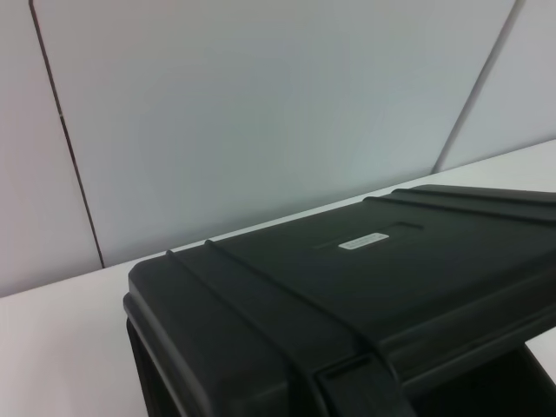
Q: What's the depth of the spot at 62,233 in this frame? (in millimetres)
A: 466 millimetres
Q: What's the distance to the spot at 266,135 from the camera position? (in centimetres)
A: 48.6 centimetres
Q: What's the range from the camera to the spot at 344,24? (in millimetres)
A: 437 millimetres
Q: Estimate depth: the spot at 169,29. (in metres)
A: 0.371 metres
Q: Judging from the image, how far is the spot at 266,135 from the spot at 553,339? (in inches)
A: 12.3 inches
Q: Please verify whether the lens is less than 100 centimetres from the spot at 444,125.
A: Yes
